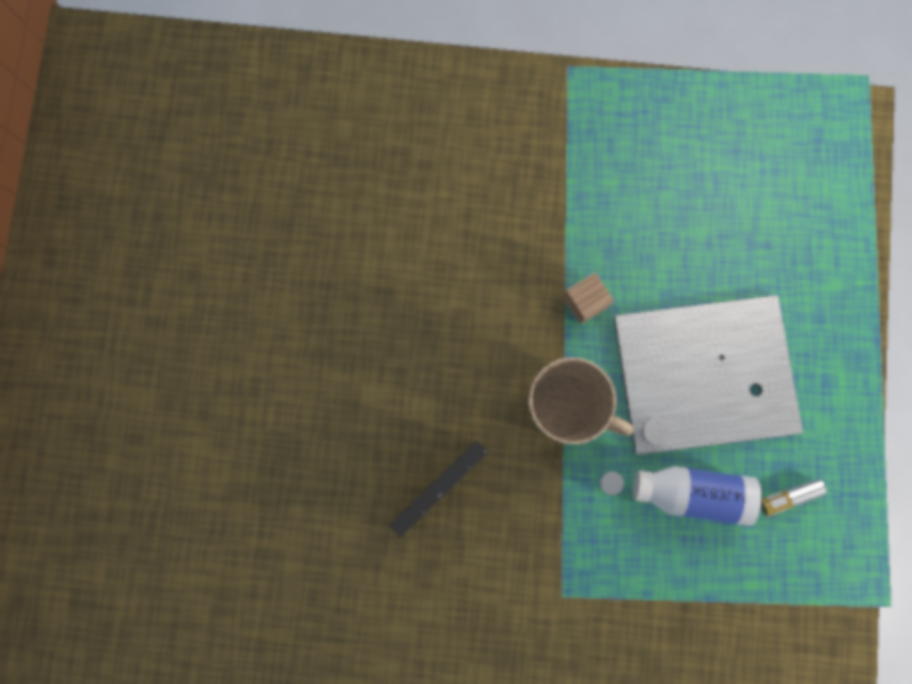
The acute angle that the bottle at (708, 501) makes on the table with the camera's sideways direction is 8°.
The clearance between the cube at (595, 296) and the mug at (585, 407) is 5.1 centimeters.
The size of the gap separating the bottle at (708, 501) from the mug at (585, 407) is 4.0 centimeters.
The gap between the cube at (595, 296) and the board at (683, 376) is 1.2 centimeters.
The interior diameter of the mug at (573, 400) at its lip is 7.9 centimeters.
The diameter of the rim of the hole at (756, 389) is 1.5 centimeters.
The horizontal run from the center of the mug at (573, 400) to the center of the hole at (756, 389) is 20.3 centimeters.
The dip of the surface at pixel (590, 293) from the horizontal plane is 0°.
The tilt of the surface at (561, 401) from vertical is 90°.
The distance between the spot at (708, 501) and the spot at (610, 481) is 10.1 centimeters.
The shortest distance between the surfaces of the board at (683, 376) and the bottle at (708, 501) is 1.9 centimeters.
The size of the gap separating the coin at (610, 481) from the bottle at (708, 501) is 1.2 centimeters.
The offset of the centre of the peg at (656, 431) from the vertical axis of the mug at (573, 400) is 9.8 centimeters.
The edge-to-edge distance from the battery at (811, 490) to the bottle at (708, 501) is 1.3 centimeters.
